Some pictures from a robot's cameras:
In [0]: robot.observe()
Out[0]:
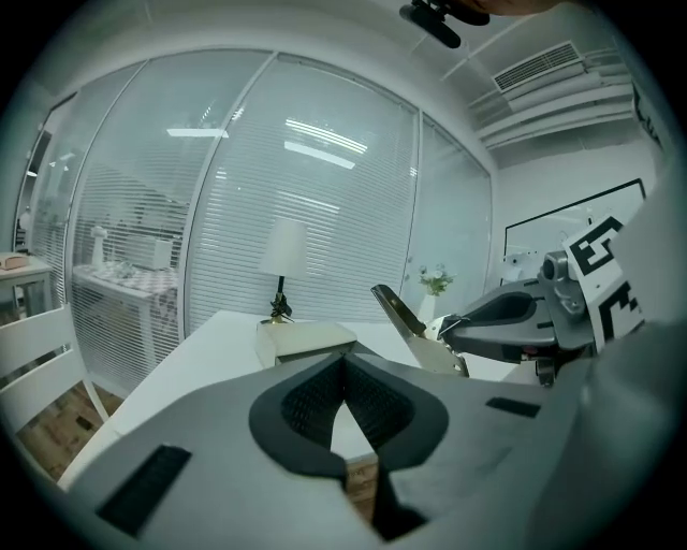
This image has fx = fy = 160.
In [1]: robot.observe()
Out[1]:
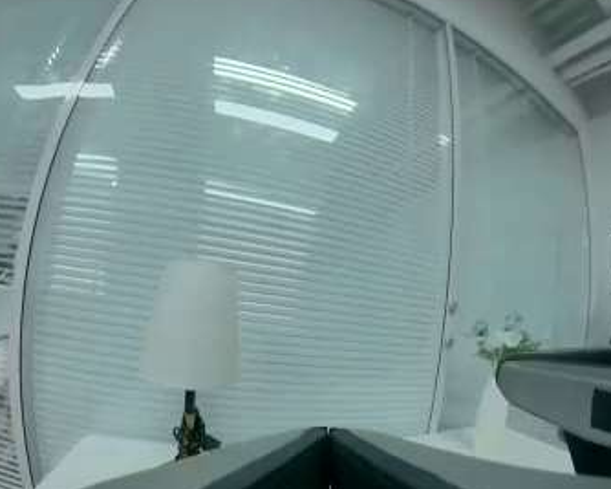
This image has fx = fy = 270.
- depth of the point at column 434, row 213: 80 centimetres.
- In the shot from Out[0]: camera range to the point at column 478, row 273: 124 centimetres.
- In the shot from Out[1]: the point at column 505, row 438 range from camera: 59 centimetres.
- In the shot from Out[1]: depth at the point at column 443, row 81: 93 centimetres.
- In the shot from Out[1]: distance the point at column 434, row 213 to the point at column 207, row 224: 64 centimetres.
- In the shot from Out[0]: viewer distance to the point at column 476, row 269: 122 centimetres.
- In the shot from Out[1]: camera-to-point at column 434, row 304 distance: 74 centimetres.
